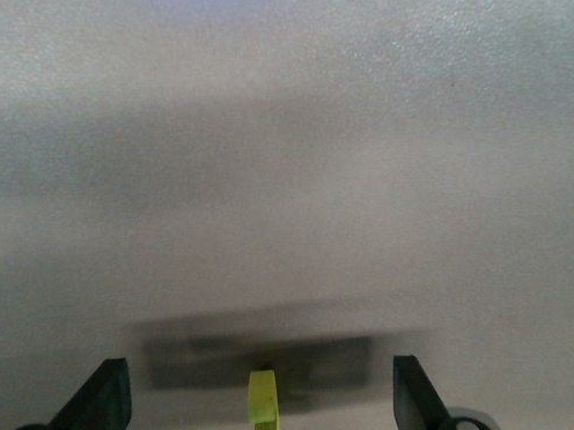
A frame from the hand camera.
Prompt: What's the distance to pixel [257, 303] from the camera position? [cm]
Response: Pixel [257, 303] sits about 16 centimeters away.

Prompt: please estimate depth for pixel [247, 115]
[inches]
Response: Maybe 5 inches.

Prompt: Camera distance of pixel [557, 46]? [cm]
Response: The camera is 13 centimeters from pixel [557, 46].

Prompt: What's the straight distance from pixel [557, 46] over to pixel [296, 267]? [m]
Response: Somewhere around 0.11 meters.

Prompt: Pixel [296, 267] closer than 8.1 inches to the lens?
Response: yes

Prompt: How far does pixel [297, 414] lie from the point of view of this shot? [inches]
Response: Maybe 7 inches.

